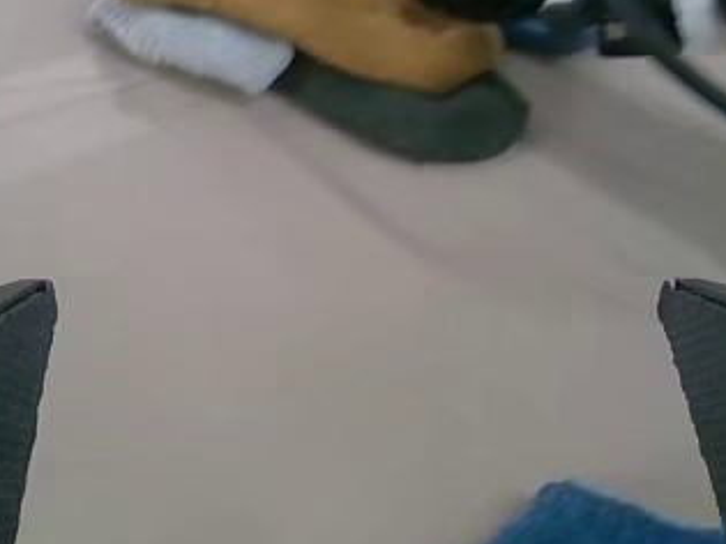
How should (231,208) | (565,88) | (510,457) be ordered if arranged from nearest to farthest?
1. (510,457)
2. (231,208)
3. (565,88)

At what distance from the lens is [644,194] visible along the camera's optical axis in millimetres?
309

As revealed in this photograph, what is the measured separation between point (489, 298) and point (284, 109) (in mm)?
110

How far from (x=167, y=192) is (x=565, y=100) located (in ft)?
0.528

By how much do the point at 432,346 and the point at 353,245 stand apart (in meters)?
0.044

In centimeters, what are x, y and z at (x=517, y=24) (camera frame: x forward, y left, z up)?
(36.5, -6.0, 9.9)

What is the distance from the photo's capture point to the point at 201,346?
23.1 cm

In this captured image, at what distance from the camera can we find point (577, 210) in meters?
0.298

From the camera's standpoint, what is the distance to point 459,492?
0.210m

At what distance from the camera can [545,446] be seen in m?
0.223

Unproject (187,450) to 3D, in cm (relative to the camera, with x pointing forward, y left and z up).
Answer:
(20.7, 4.0, -4.1)

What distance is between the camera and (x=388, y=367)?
0.772 ft

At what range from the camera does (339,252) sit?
268mm

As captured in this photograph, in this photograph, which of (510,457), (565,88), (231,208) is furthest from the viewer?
(565,88)

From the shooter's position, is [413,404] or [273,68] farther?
[273,68]

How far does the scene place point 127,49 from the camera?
0.344 meters

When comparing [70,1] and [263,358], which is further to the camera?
[70,1]

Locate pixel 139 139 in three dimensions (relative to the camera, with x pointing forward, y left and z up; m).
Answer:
(0.299, 0.075, 0.044)

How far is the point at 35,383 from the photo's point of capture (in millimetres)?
94

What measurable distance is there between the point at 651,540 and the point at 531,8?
0.201 m

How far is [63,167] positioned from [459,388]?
0.143 metres

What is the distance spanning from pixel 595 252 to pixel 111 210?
0.481 ft

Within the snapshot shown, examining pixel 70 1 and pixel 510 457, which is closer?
pixel 510 457
